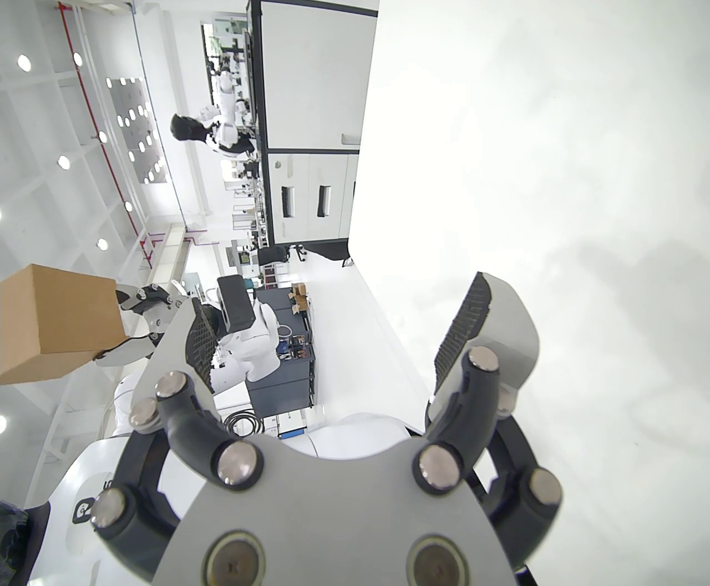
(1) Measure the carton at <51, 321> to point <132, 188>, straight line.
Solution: 691.7 cm
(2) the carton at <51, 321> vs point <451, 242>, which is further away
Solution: point <451, 242>
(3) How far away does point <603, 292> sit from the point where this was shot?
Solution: 20.2 cm
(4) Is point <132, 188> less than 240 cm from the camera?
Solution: no
